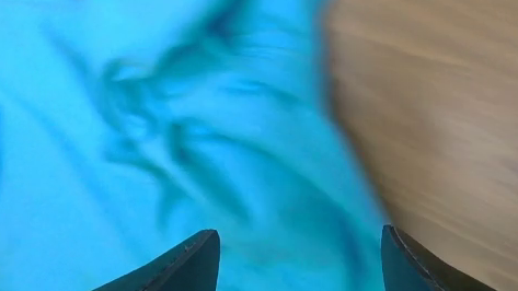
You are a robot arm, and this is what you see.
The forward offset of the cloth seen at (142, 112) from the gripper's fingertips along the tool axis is 11.9 cm.
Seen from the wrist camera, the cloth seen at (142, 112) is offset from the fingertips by 9.8 cm to the left.
